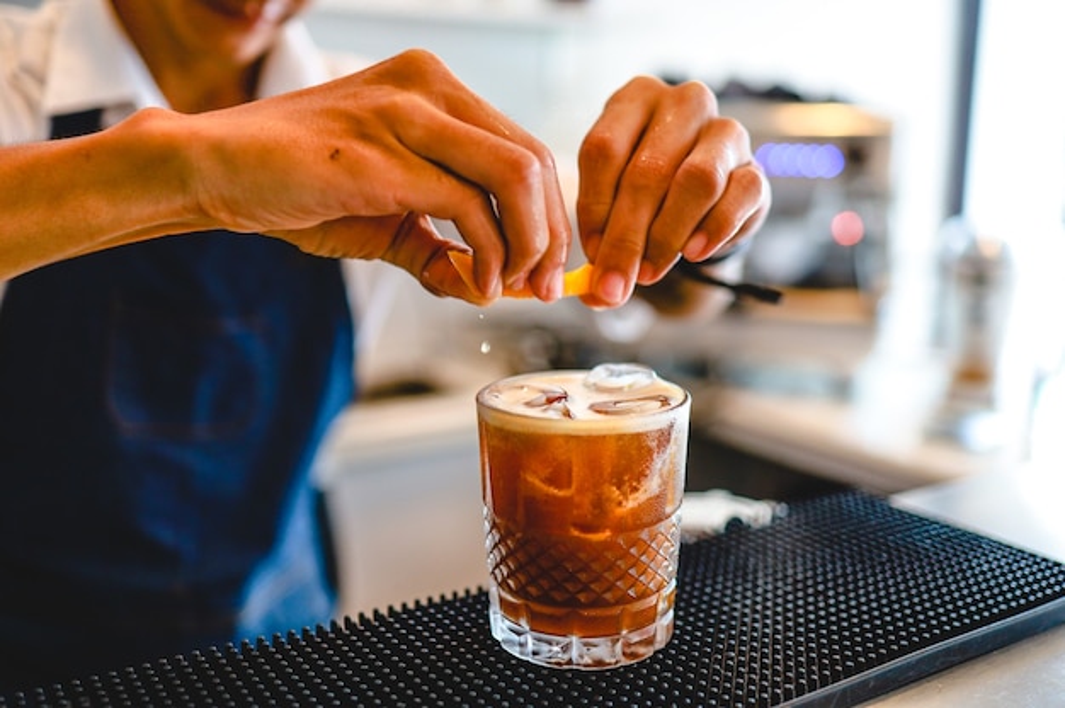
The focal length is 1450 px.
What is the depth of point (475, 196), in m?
0.511
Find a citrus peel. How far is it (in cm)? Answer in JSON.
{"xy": [569, 278], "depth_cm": 57.3}
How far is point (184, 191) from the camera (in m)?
0.502
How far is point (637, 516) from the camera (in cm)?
52.8
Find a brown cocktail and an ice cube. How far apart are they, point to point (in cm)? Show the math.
Brown cocktail: at (582, 511), depth ≈ 52.4 cm
Ice cube: at (632, 405), depth ≈ 52.8 cm
Difference across the image ≈ 4.2 cm
Depth difference = 52.8 - 52.4 = 0.4 cm
Straight-line distance = √(difference across the image² + depth difference²) = √(4.2² + 0.4²) = 4.2 cm
